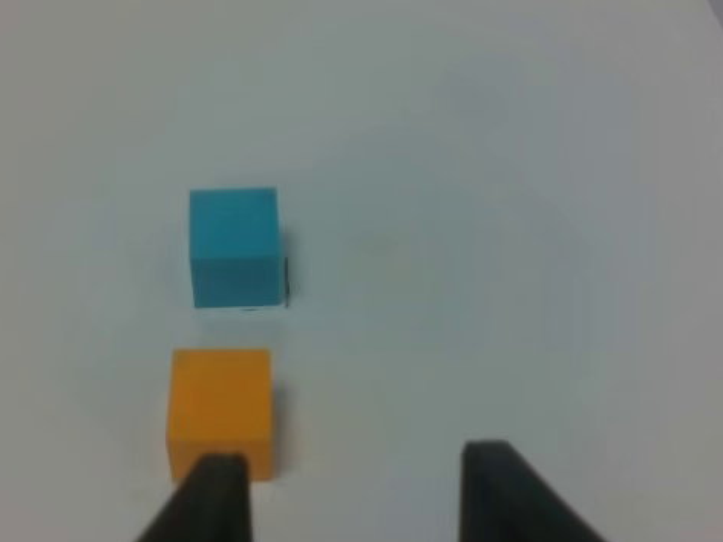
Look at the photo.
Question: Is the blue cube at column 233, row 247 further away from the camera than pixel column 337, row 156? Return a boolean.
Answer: false

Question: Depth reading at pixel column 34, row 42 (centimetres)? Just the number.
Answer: 54.0

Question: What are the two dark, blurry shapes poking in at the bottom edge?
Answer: They look like the fingers of the gripper, out of focus because they're close to the camera.

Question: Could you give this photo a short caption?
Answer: Two cubes before a gripper

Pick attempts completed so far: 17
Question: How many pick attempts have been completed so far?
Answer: 17 pick attempts

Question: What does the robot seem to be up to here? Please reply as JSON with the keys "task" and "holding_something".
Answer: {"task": "probably picking up or stacking small cubes", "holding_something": false}

